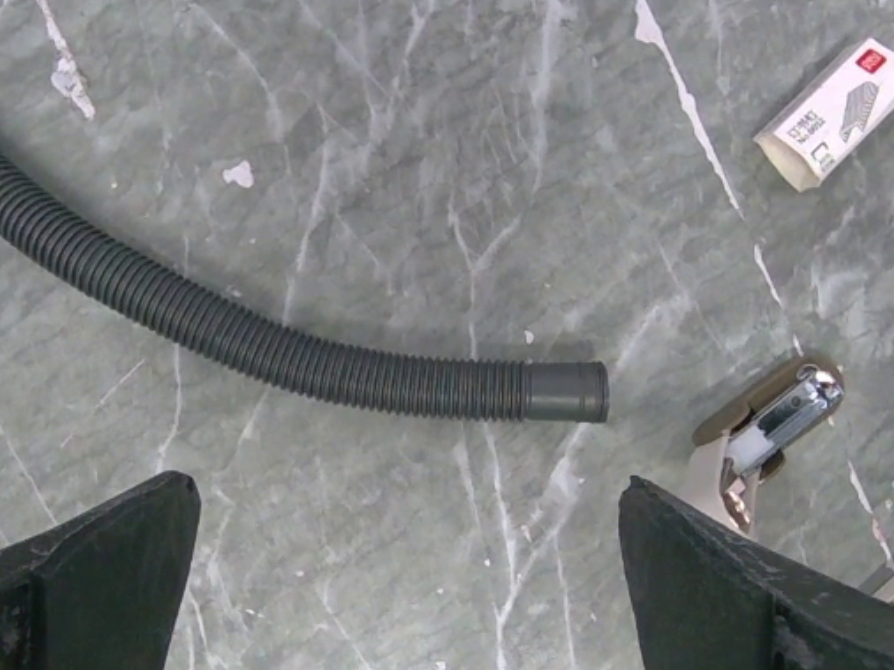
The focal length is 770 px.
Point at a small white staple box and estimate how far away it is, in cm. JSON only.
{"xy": [857, 92], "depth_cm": 29.2}
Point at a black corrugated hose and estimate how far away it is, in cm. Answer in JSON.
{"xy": [347, 375], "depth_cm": 29.8}
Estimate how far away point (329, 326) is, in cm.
31.7
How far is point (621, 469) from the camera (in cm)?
32.0
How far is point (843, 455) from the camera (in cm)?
32.0
